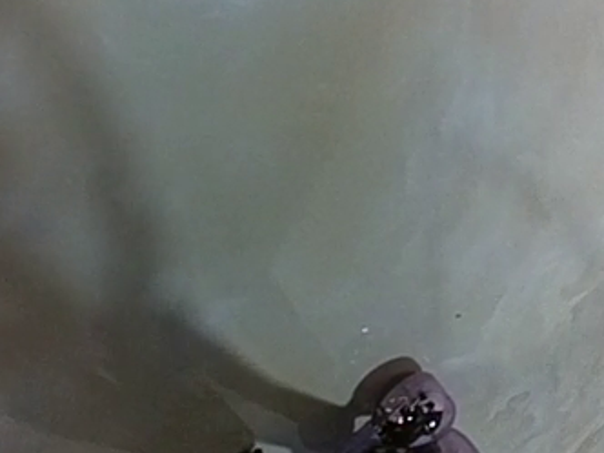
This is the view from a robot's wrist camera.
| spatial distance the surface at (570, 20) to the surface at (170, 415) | 3 inches |
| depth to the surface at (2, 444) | 3 inches |
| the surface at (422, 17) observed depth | 3 inches |
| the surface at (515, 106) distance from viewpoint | 3 inches |
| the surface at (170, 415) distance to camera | 3 inches |
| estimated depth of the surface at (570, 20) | 3 inches |
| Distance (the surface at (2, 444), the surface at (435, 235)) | 3 inches |
